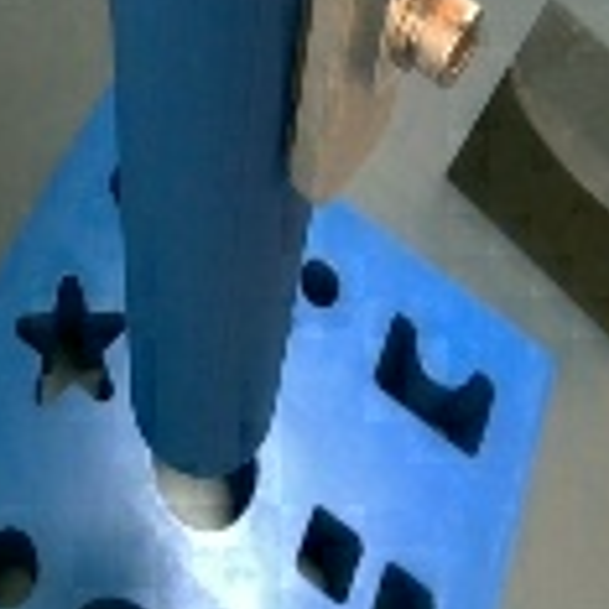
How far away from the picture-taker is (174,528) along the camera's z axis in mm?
316

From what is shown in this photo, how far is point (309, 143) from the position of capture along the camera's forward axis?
140 mm

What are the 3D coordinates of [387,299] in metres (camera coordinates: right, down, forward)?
(0.036, -0.002, 0.379)

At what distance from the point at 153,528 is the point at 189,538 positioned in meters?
0.014

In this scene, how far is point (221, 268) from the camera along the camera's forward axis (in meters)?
0.164

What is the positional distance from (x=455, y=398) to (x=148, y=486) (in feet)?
0.478

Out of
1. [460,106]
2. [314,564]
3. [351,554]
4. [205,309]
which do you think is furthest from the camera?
[460,106]

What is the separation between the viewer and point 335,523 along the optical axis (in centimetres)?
34.1

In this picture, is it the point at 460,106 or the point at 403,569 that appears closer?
the point at 403,569

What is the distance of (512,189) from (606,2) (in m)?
0.179

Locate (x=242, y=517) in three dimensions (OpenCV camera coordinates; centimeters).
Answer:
(-2.5, 6.2, 32.6)

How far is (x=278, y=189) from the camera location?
155 mm

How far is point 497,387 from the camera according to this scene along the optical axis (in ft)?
1.243

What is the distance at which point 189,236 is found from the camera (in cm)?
15.8

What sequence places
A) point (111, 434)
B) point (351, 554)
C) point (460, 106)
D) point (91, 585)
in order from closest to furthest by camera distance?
point (91, 585)
point (111, 434)
point (351, 554)
point (460, 106)

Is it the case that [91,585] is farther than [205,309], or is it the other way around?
[91,585]

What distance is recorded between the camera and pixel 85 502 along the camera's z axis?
1.015 ft

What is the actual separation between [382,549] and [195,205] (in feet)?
0.695

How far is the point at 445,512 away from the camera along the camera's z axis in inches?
13.84

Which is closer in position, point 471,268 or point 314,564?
point 314,564

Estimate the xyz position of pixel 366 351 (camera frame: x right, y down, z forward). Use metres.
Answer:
(0.026, 0.015, 0.367)

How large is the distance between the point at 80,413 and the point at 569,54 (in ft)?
1.105

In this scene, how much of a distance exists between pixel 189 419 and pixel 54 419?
13.3 cm
